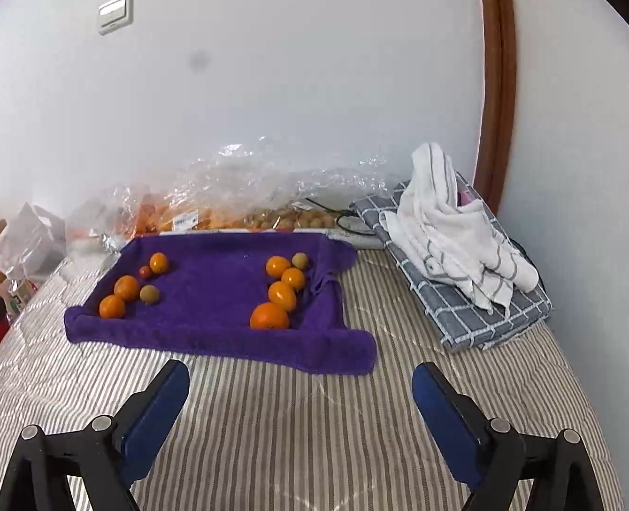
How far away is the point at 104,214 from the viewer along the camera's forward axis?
477 millimetres

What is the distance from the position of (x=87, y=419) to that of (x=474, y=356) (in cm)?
44.1

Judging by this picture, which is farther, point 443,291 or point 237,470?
point 443,291

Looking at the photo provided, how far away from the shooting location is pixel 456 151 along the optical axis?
0.56m

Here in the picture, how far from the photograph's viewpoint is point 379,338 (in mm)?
315

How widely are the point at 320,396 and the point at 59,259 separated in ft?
2.39

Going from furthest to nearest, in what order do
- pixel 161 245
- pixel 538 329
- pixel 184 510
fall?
pixel 161 245 → pixel 538 329 → pixel 184 510

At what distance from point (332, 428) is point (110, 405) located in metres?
0.23

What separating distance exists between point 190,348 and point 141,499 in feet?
0.57

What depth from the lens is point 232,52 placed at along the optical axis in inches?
17.20

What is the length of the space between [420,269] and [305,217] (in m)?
0.24

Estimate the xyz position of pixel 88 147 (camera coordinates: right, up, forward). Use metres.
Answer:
(-0.518, 0.270, 0.489)

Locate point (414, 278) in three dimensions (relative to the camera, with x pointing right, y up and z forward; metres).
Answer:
(0.126, -0.028, 0.351)

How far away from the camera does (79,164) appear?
1.659 feet

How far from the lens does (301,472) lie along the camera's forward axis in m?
0.19

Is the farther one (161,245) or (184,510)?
(161,245)

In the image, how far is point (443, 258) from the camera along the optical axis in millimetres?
339

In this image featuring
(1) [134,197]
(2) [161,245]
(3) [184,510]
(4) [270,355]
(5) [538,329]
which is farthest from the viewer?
(1) [134,197]

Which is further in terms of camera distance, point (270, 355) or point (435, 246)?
point (435, 246)

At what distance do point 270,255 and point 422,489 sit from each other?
1.205 ft

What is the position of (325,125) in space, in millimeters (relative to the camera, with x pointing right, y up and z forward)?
(22, 253, 524)

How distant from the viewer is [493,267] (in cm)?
32.6

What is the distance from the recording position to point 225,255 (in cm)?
44.5
